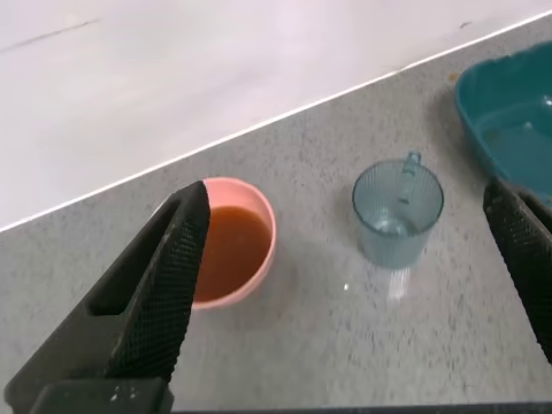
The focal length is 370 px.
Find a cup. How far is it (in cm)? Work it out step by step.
Location: (397, 191)
Opposite edges: (389, 160), (412, 263)
Size in the image = √((412 - 389)² + (263 - 160)²) = 106 px
Actual size ≈ 11.2 cm
Depth = focal length · actual size / size in the image = 370 · 11.2 / 106 = 39.1 cm
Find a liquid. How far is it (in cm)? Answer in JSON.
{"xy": [238, 236], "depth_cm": 44.0}
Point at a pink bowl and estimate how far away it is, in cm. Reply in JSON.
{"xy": [232, 193], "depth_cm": 43.6}
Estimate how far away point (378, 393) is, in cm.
36.4
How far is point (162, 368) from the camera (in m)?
0.083
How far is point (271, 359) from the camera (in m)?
0.393
